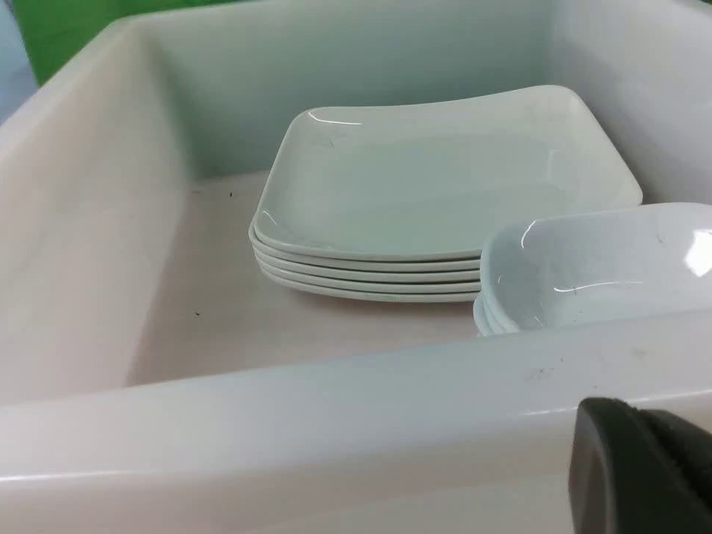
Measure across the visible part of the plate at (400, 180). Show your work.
True size ≈ 24.1 cm
Edges: (262, 196), (622, 160)
Apparent size = sqrt((622 - 262)^2 + (196 - 160)^2) = 362 px
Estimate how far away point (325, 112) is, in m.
0.558
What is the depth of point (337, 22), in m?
0.553
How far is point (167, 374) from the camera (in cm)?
39.6
